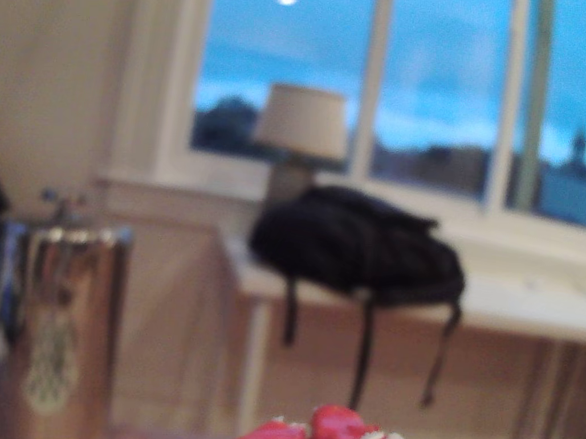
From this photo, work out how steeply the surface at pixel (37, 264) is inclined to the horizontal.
around 84 deg
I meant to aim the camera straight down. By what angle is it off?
around 79 deg
